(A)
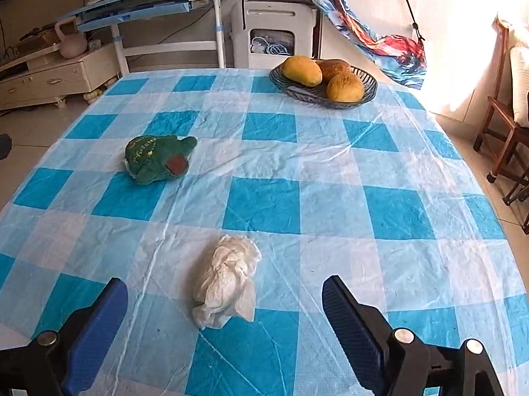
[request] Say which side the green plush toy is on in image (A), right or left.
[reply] left
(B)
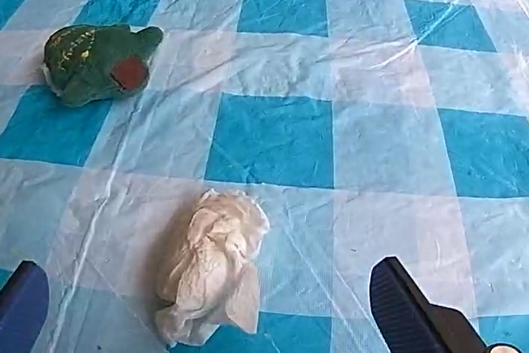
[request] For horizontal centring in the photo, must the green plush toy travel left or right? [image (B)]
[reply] right
